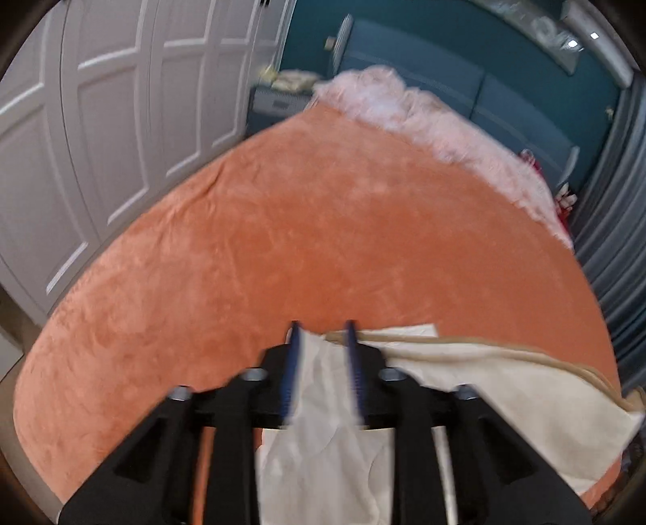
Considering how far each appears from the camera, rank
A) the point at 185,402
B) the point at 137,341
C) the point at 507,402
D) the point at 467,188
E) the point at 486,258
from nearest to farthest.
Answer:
the point at 185,402
the point at 137,341
the point at 507,402
the point at 486,258
the point at 467,188

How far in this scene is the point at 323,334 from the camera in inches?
11.74

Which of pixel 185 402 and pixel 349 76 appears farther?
pixel 349 76

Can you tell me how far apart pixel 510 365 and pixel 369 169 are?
0.589 meters

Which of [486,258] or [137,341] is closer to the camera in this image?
[137,341]

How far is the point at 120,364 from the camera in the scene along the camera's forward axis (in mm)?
191

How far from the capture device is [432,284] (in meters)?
0.415

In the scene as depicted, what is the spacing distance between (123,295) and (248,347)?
0.598 ft

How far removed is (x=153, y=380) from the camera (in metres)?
0.197

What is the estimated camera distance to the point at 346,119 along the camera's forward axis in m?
0.980

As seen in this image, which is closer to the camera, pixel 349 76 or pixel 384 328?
pixel 384 328

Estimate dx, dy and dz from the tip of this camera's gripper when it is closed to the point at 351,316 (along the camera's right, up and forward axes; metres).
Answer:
(0.038, -0.036, 0.199)

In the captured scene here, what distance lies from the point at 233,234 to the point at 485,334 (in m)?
0.463

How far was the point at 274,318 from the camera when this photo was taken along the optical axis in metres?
0.294

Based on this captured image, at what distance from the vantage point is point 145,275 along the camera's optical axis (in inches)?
10.72

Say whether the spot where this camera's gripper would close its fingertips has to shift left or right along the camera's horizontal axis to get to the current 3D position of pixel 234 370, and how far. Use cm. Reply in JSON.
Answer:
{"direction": "left", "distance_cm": 9.4}

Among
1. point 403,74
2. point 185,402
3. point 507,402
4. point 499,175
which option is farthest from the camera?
point 403,74

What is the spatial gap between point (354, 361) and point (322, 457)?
7.05 inches

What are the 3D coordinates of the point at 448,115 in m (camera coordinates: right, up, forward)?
(0.678, 0.797, 1.045)

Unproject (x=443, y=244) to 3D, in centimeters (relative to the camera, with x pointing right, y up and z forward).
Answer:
(27.1, 4.4, 51.3)

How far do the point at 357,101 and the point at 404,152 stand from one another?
401 mm

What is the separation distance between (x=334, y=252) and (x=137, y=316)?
30.4 centimetres

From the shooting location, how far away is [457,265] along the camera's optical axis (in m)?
0.475

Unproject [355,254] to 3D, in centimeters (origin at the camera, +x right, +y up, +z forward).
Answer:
(5.4, 1.5, 41.0)

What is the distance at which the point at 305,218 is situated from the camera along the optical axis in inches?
17.20

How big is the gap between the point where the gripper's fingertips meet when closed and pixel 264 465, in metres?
0.171

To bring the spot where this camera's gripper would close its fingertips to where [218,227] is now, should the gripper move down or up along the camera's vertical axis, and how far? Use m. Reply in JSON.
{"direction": "up", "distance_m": 0.092}
